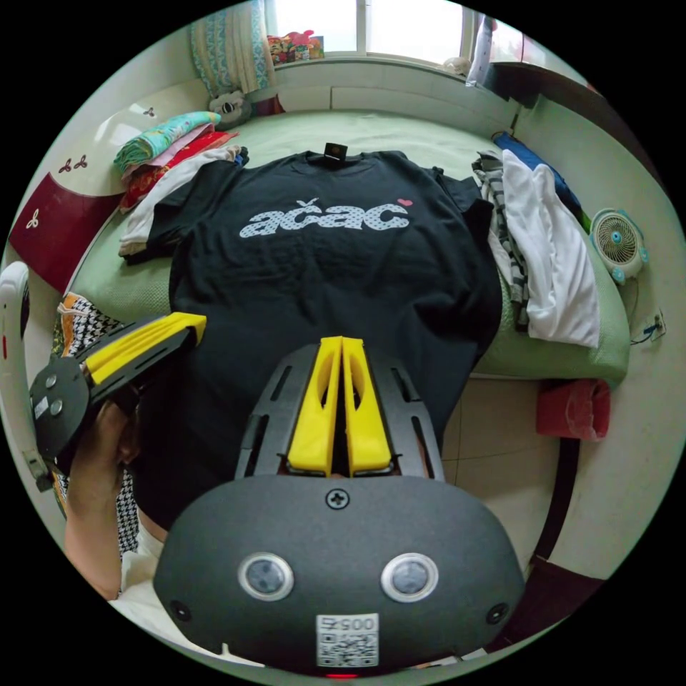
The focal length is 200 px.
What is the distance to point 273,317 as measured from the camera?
0.291 m

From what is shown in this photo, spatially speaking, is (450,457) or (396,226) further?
(450,457)

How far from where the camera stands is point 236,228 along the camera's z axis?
1.216ft

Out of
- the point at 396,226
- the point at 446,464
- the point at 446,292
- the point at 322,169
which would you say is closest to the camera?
the point at 446,292

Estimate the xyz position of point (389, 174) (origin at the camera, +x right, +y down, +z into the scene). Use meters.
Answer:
(0.123, -0.467, 0.413)

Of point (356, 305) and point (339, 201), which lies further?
point (339, 201)

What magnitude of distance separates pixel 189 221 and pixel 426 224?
554 millimetres

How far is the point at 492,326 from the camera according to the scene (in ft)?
0.961

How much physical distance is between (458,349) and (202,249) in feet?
1.791

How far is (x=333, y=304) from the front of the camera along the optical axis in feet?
0.955

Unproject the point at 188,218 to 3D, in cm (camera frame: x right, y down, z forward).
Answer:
(-39.1, -32.2, 34.7)

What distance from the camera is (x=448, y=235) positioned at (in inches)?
12.38

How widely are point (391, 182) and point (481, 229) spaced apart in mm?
253

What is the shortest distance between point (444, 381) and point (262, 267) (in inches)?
13.57

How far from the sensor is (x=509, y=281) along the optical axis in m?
0.284

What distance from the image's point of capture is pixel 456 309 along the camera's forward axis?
0.285 metres

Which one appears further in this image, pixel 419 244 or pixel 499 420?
pixel 499 420

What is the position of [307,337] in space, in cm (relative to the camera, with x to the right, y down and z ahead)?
(-4.9, -1.3, 26.8)

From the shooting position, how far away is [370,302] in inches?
11.54

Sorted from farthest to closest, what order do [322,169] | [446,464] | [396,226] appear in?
[446,464] > [322,169] > [396,226]

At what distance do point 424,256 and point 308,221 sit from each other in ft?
0.775

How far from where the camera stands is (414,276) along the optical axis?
0.988ft

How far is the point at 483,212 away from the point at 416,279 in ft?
0.742
